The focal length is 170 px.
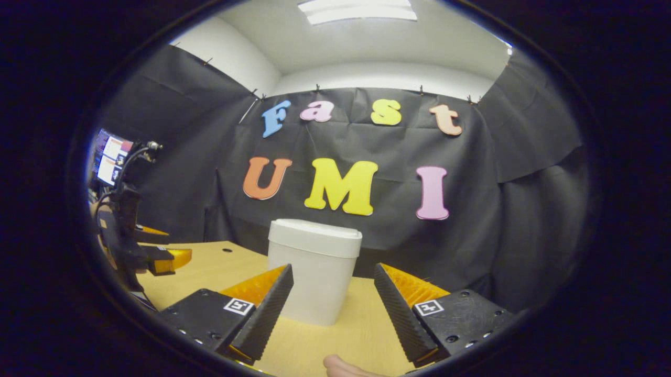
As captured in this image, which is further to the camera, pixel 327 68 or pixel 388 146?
pixel 327 68

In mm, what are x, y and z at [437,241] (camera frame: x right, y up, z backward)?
(477, -255, -664)

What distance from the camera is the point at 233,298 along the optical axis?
0.066 metres

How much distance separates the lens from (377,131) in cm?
88.5

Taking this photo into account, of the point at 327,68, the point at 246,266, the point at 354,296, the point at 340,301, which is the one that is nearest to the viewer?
the point at 340,301

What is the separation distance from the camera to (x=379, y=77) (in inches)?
50.16

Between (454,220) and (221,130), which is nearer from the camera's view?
(454,220)

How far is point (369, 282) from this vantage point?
0.659 m

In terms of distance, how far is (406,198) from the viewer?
754 mm

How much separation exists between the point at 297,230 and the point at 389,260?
0.580m

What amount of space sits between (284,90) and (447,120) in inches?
71.63

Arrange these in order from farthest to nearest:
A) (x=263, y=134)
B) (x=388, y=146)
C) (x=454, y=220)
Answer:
(x=263, y=134)
(x=388, y=146)
(x=454, y=220)

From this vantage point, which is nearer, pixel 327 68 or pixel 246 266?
pixel 246 266

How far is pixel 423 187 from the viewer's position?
73.1 cm

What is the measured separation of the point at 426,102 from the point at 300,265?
1224 millimetres

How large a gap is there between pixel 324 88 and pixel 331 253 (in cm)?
137.8

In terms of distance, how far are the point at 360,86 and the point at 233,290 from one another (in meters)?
1.403

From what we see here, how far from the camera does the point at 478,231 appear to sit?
0.598 meters

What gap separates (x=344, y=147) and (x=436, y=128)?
57.3 centimetres

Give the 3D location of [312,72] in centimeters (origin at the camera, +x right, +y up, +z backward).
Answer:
(-32.3, 177.1, -157.7)

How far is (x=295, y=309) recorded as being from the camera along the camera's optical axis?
286 mm

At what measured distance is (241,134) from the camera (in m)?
1.035

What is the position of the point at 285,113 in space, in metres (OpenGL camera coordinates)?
(-0.389, 0.681, -1.064)
